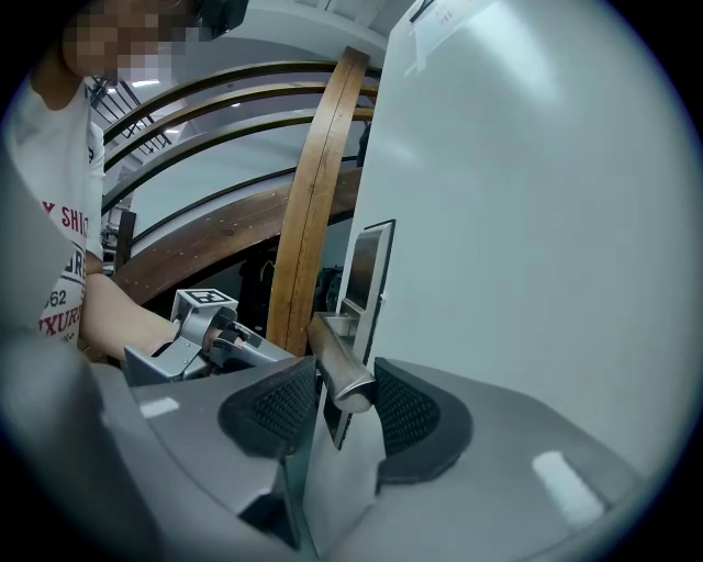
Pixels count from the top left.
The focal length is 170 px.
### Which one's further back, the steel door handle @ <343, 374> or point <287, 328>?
point <287, 328>

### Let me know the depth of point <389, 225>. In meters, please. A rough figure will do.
about 0.17m

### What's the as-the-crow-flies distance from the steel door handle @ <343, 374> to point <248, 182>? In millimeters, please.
about 2246mm

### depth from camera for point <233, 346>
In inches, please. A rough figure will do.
about 6in

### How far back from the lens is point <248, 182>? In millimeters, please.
about 1593mm

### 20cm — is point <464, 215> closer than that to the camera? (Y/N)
Y

